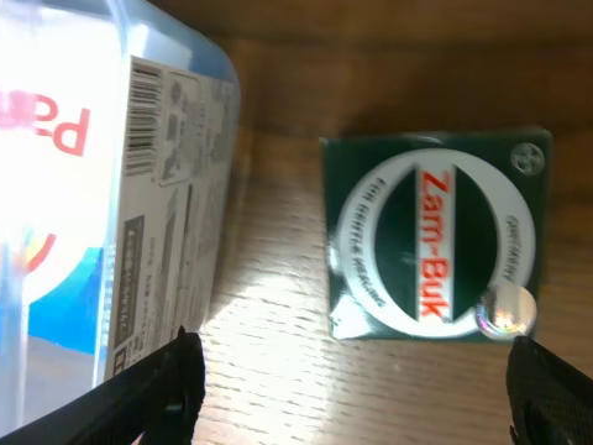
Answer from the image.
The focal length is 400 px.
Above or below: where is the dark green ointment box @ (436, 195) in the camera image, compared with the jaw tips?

Above.

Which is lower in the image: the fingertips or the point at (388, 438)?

The point at (388, 438).

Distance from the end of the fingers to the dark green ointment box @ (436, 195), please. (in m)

0.051 meters.

